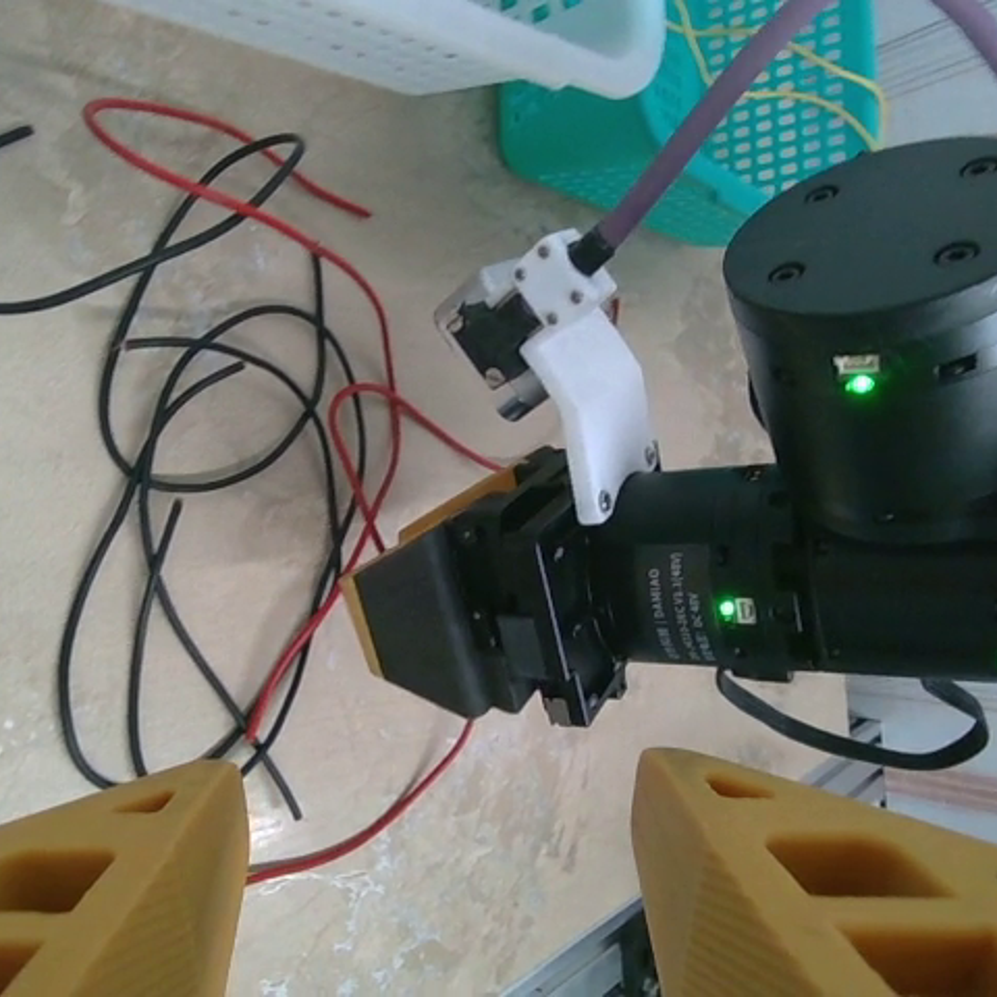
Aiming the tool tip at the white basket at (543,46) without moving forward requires 36 mm right and 88 mm up.
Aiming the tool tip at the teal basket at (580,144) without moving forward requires 66 mm right and 54 mm up.
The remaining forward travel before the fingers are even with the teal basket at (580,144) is 324 mm.
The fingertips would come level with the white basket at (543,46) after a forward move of 230 mm.
